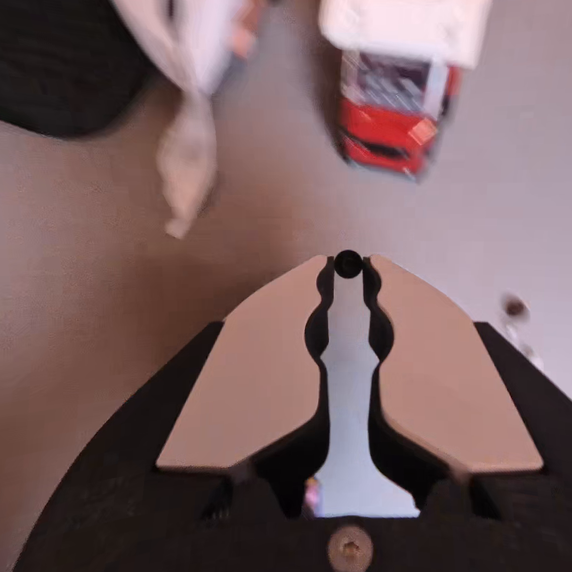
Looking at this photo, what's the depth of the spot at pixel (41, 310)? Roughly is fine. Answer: 0.26 meters
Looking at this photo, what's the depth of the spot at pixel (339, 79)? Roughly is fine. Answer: 0.25 meters
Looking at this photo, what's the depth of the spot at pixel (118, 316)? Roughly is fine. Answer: 0.25 meters
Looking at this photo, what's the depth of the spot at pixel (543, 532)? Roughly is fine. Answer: 0.05 meters
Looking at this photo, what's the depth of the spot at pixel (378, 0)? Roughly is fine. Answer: 0.16 meters
